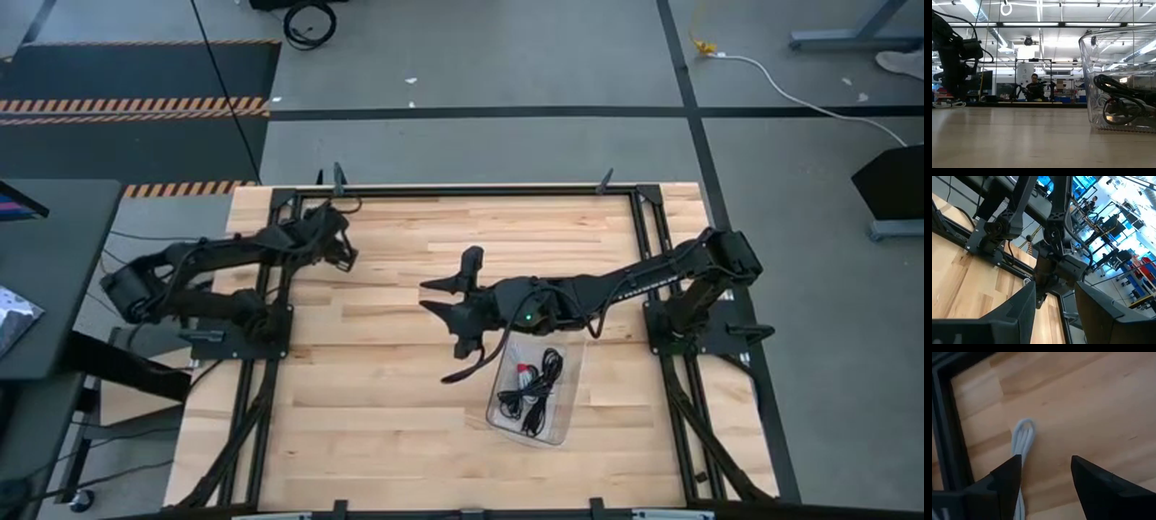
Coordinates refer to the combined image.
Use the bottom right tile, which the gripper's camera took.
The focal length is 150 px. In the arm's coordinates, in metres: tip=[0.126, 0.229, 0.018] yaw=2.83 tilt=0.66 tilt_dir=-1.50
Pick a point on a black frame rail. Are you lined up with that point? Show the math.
Black frame rail: at (940, 431)
Where the gripper would land if it went straight down: (1055, 466)
Gap right in the picture ≈ -0.122 m
Gap up in the picture ≈ 0.039 m
Picture right, in the arm's axes = (cos(yaw), sin(yaw)) = (cos(2.83), sin(2.83)) = (-0.952, 0.307)
Picture up, in the arm's axes = (-sin(yaw), cos(yaw)) = (-0.307, -0.952)
Move = gap right × picture right + gap up × picture up = -0.122 × (-0.952, 0.307) + 0.039 × (-0.307, -0.952) = (0.104, -0.075) m
Goal = tip + move = (0.126, 0.229) + (0.104, -0.075) = (0.230, 0.154) m
Distance to move = √(0.104² + (-0.075)²) = 0.128 m
Lined up (within 0.02 m)? 0.128 ≥ 0.02, so no
